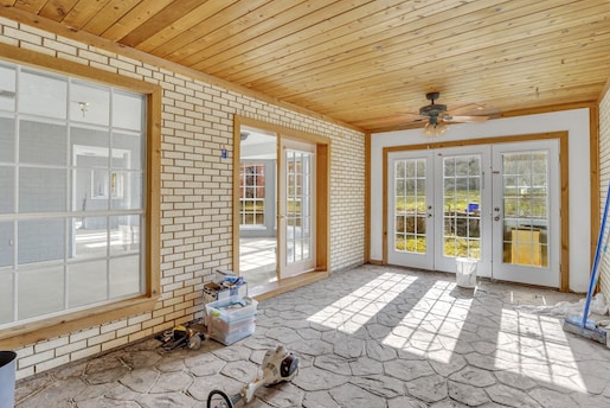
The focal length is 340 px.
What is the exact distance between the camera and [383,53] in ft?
10.4

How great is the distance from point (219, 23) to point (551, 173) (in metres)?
4.77

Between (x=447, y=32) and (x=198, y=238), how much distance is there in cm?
296

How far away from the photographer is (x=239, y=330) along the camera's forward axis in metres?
3.20

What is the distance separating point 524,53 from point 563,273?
322cm

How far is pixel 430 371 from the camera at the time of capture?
2.63m

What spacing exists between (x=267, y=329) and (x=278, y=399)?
119 centimetres

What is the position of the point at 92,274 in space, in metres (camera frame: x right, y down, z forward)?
(-3.60, 1.20, 5.82)

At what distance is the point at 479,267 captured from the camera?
211 inches

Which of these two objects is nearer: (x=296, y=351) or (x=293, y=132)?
(x=296, y=351)

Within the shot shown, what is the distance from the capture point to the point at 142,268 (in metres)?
3.21

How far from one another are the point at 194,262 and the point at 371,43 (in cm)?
270

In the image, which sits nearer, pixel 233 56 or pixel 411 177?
pixel 233 56

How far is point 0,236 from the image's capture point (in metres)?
5.97

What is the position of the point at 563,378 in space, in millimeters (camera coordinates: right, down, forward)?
(1884, 1277, 2521)

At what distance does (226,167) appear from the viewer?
12.8 feet

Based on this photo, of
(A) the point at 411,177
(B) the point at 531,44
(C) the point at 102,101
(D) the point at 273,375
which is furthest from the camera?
(A) the point at 411,177

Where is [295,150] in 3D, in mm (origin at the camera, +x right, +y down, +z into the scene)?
(-147, -806, 5147)

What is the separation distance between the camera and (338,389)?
240 cm

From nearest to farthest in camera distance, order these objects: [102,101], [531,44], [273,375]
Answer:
[273,375], [531,44], [102,101]

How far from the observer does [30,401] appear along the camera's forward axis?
7.38ft

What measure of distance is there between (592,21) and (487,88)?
1.52 m

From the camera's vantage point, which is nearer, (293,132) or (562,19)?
(562,19)
